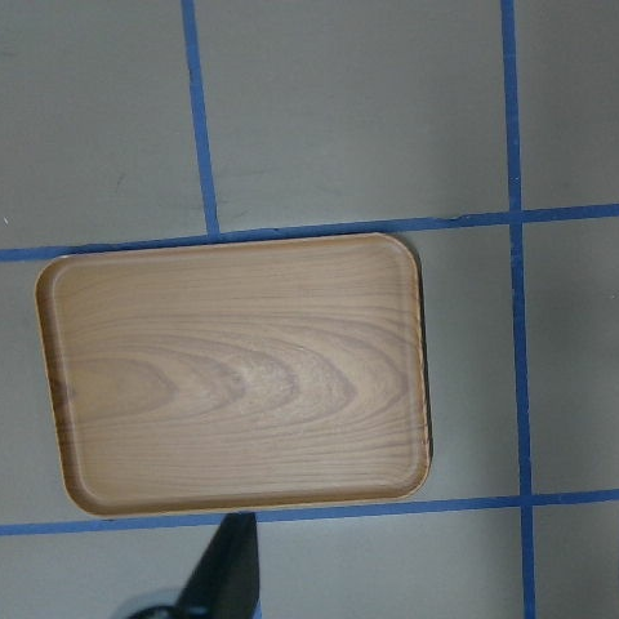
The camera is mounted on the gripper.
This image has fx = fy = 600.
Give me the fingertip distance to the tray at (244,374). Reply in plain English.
Straight-line range from the fingertips to the tray at (244,374): 36.4 cm.
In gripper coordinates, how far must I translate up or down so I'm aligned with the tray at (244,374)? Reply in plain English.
The TCP, moving up or down in gripper coordinates to center on the tray at (244,374), needs to go 3.1 cm down.
